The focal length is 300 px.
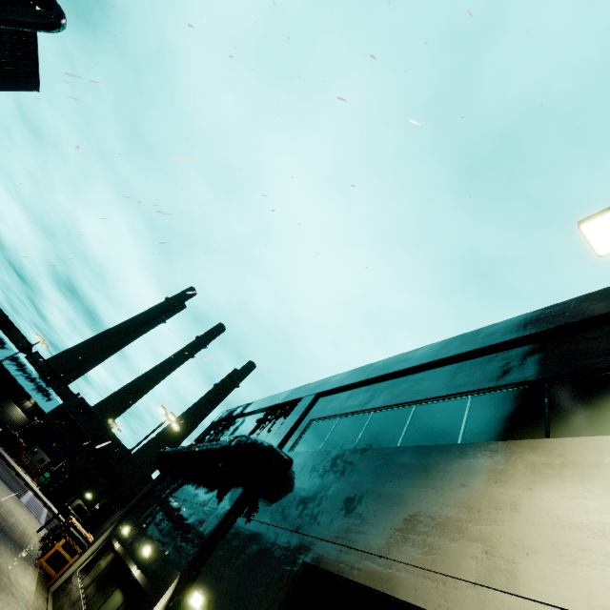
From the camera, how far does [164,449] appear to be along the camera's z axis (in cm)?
1750

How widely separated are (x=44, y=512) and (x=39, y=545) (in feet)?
59.5

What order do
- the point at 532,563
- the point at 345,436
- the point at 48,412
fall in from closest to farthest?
the point at 532,563
the point at 345,436
the point at 48,412

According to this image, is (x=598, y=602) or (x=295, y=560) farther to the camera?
(x=295, y=560)

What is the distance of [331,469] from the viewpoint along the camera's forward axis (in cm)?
780

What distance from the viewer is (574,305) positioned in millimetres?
6641

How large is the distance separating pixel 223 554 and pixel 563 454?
7.87 metres

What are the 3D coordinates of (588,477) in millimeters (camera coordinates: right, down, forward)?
(3697, 2255, 3977)

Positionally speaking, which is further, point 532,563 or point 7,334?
point 7,334

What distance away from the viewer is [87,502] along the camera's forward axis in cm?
3869

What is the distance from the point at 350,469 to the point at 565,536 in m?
4.36

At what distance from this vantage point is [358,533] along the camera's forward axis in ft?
18.3

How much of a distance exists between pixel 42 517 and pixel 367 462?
35.5 meters

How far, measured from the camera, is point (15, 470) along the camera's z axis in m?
33.0

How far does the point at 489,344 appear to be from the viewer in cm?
746

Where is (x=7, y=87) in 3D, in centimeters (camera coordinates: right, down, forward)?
(-1979, -1447, 2027)

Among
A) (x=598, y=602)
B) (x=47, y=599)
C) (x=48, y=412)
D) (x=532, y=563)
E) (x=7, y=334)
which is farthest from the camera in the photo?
(x=7, y=334)

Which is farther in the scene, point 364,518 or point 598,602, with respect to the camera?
point 364,518

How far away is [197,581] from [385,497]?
541 centimetres

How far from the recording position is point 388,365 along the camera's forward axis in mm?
10203

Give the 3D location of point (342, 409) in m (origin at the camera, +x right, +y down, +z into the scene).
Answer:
(1.27, 3.51, 10.26)

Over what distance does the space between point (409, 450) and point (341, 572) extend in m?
2.56

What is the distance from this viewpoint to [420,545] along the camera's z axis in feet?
15.3
